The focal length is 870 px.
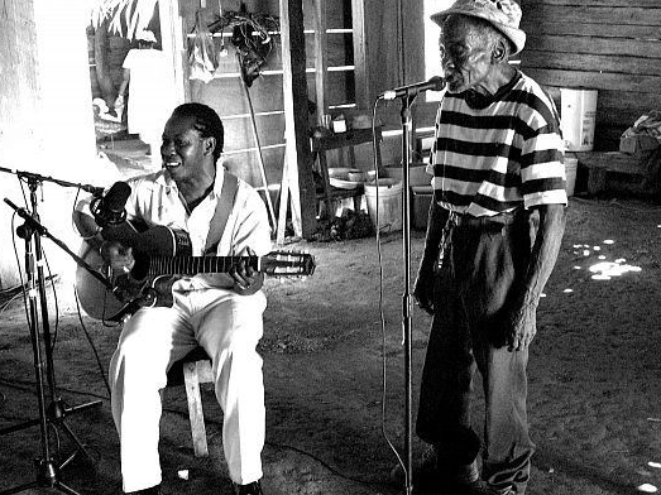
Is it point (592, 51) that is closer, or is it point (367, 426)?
point (367, 426)

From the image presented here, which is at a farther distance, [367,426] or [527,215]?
[367,426]

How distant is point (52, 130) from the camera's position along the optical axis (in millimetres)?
7169

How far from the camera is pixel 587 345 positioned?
556cm

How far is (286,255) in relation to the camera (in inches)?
145

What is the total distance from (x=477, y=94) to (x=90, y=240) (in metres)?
1.91

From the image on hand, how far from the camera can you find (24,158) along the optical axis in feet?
22.6

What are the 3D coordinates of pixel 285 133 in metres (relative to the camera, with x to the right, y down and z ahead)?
(-0.47, -1.18, 8.95)

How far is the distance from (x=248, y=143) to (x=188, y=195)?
5.02 m

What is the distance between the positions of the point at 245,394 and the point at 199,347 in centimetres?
46

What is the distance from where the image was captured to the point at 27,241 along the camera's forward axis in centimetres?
359

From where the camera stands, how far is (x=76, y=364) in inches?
213

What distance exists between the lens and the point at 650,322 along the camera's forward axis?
6.00 m

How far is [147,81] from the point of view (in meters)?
10.0

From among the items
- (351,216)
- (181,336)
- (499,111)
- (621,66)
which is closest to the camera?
(499,111)

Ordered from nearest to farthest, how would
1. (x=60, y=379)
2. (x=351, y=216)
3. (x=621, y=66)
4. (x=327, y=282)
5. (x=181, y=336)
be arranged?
(x=181, y=336) < (x=60, y=379) < (x=327, y=282) < (x=351, y=216) < (x=621, y=66)

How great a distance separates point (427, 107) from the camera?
1069 cm

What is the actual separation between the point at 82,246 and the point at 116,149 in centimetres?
810

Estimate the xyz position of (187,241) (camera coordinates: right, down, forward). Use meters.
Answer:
(-0.63, -0.03, 3.85)

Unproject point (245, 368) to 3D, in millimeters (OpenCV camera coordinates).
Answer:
(-350, 499, 3581)

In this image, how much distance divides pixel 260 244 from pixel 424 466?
1223 mm

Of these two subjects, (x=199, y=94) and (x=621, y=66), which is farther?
(x=621, y=66)

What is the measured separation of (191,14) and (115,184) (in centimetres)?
488
